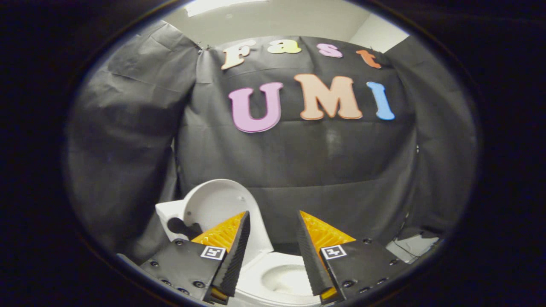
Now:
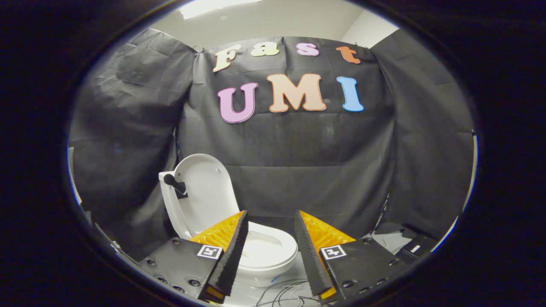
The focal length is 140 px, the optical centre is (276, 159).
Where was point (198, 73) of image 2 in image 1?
[203, 72]
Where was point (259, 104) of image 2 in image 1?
[285, 109]
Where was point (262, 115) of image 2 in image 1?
[289, 123]
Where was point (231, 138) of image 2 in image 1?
[250, 152]
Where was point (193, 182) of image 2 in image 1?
[210, 221]
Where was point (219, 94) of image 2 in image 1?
[231, 95]
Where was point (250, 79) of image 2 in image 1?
[272, 79]
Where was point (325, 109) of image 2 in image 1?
[361, 117]
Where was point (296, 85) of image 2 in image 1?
[328, 88]
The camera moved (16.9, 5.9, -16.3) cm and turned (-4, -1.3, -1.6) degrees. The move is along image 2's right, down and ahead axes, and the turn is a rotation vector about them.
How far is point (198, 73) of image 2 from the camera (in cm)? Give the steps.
Match in image 1: (203, 72)
Lens distortion: too large to triangulate
Depth by eye ~ 78.6 cm
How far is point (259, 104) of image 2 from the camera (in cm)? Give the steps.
Match in image 1: (285, 109)
Lens distortion: too large to triangulate
Depth by eye ~ 77.3 cm
